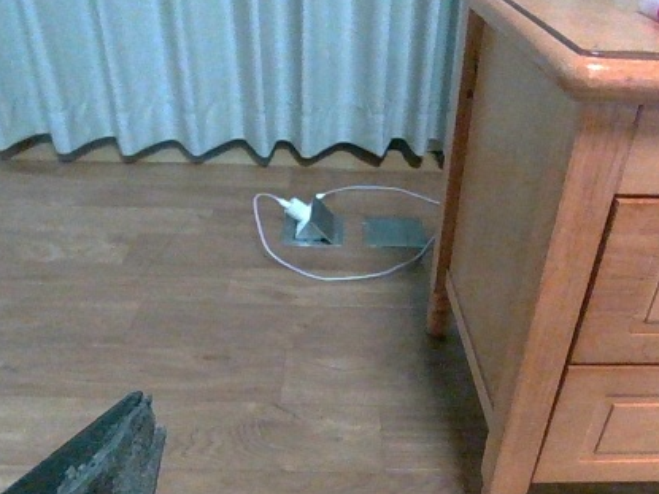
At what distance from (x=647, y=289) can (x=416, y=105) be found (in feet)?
3.387

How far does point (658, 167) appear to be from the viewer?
42.1cm

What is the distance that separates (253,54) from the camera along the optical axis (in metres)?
1.388

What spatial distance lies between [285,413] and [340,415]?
74 mm

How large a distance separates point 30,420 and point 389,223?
756 millimetres

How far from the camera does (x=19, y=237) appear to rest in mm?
1201

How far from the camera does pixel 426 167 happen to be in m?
1.548

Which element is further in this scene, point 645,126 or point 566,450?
point 566,450

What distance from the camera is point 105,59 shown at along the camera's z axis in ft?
4.526

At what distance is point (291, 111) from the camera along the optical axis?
1463 millimetres

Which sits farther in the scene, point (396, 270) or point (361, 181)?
point (361, 181)

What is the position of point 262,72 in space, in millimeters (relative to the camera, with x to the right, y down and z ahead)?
(-143, -376, 1406)

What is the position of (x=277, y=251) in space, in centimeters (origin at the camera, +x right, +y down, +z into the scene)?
(-9.6, 1.0, 118.5)

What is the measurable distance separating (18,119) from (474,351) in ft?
3.972

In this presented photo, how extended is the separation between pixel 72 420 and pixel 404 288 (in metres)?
0.564

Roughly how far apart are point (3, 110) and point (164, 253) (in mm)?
583

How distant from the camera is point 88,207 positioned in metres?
1.319

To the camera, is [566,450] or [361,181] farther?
[361,181]

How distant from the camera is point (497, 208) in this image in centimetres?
60.4

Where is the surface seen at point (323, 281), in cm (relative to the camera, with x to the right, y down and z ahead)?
(-1.0, 6.2, 110.6)

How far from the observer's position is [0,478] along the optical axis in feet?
2.417

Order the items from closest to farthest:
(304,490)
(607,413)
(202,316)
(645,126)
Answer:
1. (645,126)
2. (607,413)
3. (304,490)
4. (202,316)

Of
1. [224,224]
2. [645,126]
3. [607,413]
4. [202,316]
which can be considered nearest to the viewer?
[645,126]
